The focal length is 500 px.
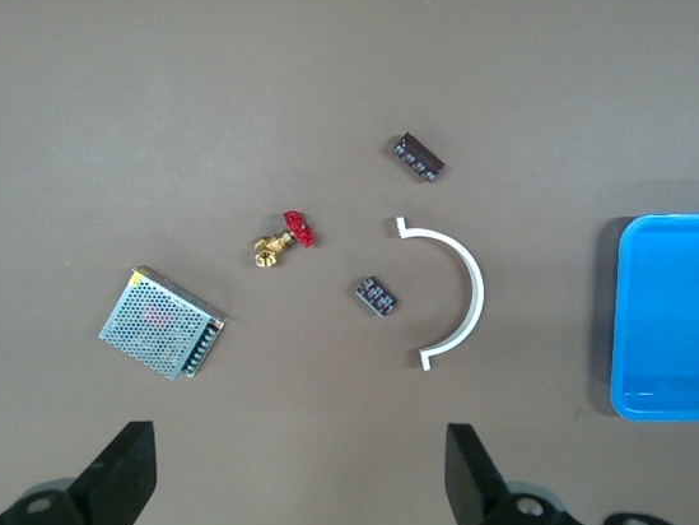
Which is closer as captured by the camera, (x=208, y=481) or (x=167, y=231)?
(x=167, y=231)

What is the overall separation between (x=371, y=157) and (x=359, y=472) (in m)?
0.422

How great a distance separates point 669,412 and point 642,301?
145mm

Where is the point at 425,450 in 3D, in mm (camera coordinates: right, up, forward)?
(103, -255, 673)

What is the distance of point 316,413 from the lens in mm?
663

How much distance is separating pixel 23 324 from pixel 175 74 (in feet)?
1.263

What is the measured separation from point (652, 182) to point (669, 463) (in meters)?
0.381

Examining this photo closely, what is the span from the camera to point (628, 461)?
68.1 centimetres

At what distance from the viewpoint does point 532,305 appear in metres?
0.653

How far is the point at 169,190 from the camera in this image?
0.623 m

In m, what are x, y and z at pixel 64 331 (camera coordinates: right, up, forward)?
(-0.381, -0.093, 0.640)

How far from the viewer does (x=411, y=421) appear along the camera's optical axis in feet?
2.189

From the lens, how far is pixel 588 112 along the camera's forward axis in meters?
0.627

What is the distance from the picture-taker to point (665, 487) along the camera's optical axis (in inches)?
27.05

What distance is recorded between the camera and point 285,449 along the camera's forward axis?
0.667 meters

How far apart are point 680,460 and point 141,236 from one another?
2.569 ft

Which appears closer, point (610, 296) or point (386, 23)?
point (386, 23)

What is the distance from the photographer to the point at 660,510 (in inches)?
27.19

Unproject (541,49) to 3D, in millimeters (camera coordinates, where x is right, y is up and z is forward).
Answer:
(237, 264, 616)

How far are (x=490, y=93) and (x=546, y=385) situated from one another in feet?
1.271

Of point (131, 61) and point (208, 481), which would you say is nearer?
point (131, 61)
